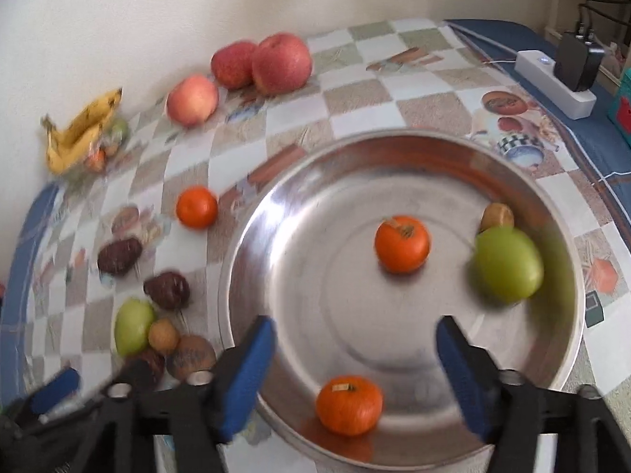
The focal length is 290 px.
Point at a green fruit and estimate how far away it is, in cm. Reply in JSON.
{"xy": [508, 260], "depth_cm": 15.4}
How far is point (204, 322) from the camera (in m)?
0.200
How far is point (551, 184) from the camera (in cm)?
20.7
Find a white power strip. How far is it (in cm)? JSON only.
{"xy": [534, 66], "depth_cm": 25.7}
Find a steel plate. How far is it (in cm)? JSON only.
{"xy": [300, 263], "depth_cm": 21.0}
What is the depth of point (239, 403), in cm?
7.1
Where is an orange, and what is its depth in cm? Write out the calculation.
Pixel: (402, 239)
Opposite edges: (402, 216), (402, 273)
Size in the image = 273 - 216 = 57 px
Real size: about 3.6 cm
Depth = focal length * real size / size in the image = 290 * 3.6 / 57 = 18.3 cm
